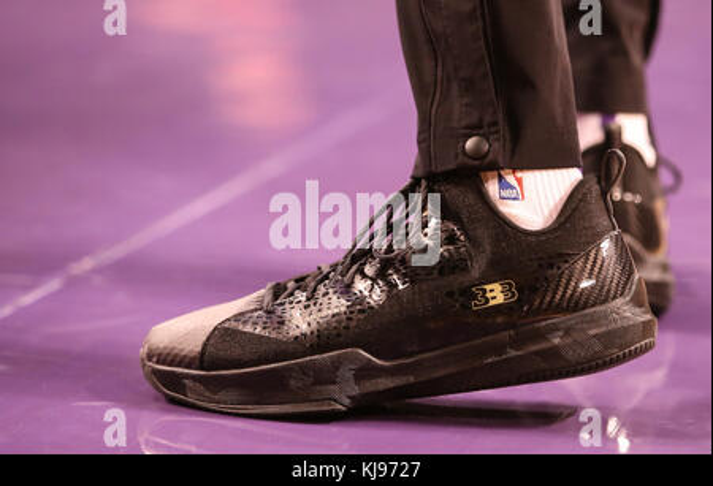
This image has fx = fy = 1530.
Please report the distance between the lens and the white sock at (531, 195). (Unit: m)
In camera coordinates, the white sock at (531, 195) has a depth of 0.960 metres.
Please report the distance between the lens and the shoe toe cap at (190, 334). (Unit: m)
In camera coordinates, the shoe toe cap at (190, 334) has a depth of 0.980 metres.
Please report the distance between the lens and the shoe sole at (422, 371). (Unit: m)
In camera coordinates, the shoe sole at (422, 371) has a depth of 0.946 metres.
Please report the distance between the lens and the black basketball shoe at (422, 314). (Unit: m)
In camera coordinates, the black basketball shoe at (422, 314) has a depth of 0.948 metres.
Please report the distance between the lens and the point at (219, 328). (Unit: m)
In camera coordinates, the point at (219, 328) has a depth of 0.976 metres.
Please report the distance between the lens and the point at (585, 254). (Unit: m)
In camera coordinates, the point at (585, 254) has a depth of 0.955 metres.
